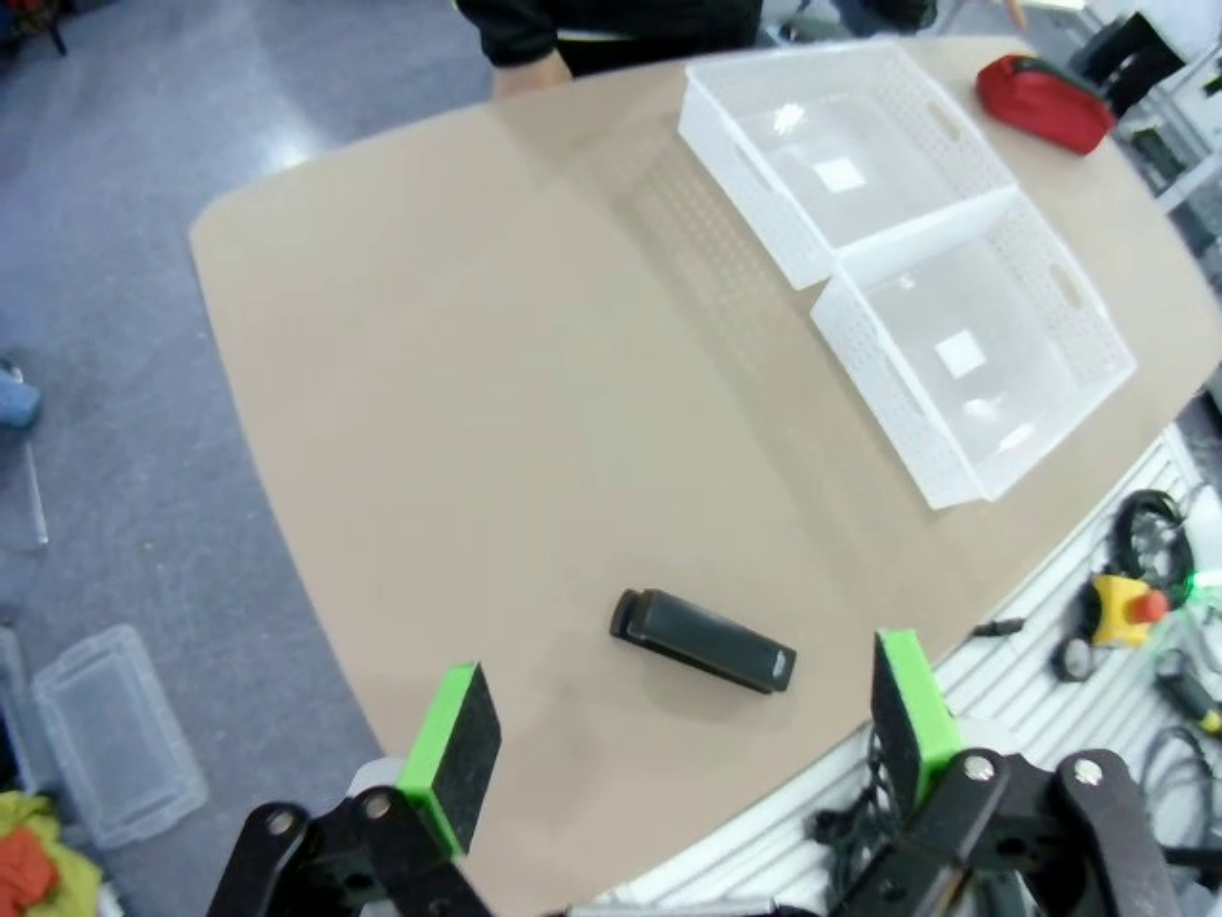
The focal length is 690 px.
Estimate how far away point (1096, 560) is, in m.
0.71
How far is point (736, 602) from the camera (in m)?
0.47
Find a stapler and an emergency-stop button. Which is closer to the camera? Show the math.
Stapler: at (699, 640), depth: about 41.1 cm
Emergency-stop button: at (1137, 608), depth: about 61.3 cm
Depths: 41.1 < 61.3
Closer: stapler
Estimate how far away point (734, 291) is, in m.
0.55
